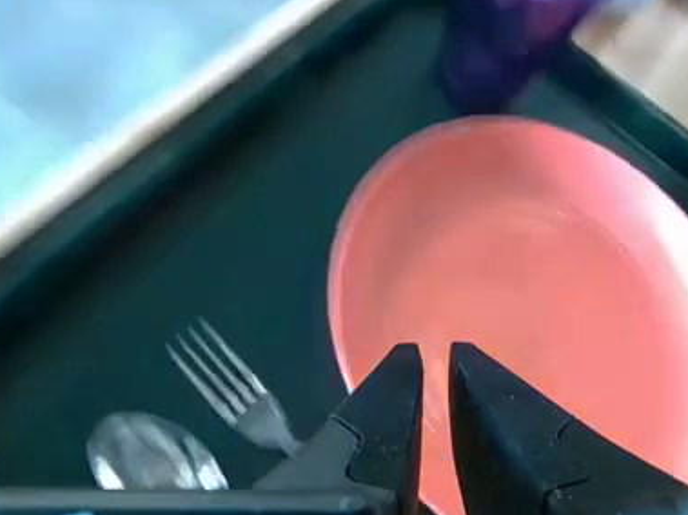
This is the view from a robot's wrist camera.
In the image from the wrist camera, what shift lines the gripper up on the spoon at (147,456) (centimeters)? left 11.4 cm; down 10.7 cm
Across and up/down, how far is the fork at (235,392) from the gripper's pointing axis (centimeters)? left 8.5 cm; down 9.9 cm
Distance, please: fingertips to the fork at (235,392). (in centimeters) 20.1 cm
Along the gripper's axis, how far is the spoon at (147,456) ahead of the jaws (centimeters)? 11.4 cm
